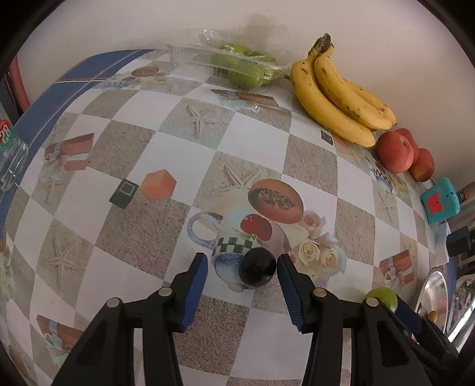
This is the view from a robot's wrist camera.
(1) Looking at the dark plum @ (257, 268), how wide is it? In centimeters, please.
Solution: 2.3
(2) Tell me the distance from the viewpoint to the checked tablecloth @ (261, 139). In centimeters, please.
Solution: 18.1
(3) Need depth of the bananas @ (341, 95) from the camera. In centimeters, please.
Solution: 18.3
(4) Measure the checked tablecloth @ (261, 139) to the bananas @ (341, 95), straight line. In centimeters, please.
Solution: 13.9
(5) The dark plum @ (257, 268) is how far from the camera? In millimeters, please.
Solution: 112
